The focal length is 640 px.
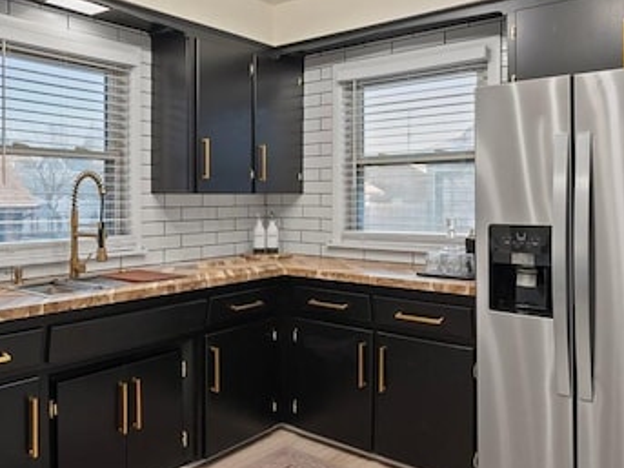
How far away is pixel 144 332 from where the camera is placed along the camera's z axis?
276 centimetres

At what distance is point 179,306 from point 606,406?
5.63ft

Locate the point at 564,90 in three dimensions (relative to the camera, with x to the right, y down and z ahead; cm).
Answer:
(91, -53, 246)

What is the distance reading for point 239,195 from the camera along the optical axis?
4.21 m

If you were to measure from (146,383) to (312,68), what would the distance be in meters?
2.39

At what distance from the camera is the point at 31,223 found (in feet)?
9.73

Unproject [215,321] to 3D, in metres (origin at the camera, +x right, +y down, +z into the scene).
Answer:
(-0.48, 0.43, 3.16)

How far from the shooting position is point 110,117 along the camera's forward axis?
337cm

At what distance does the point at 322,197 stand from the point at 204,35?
1.31m

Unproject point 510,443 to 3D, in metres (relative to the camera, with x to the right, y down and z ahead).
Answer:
(0.75, 0.80, 2.67)

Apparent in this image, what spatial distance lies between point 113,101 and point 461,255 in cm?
199

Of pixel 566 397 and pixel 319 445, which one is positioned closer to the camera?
pixel 566 397

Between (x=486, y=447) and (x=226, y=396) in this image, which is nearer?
(x=486, y=447)

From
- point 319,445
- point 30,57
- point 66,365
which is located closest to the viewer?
point 66,365

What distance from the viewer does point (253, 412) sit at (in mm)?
3450

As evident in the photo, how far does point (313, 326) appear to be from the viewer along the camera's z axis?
11.4 ft

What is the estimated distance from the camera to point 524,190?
257cm

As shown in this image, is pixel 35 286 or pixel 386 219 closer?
pixel 35 286

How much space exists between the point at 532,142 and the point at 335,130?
1.77 metres

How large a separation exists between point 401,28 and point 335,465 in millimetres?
2332

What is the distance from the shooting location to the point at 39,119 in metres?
2.96

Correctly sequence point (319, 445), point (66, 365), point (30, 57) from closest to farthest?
point (66, 365), point (30, 57), point (319, 445)

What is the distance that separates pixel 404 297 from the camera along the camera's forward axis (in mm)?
3154
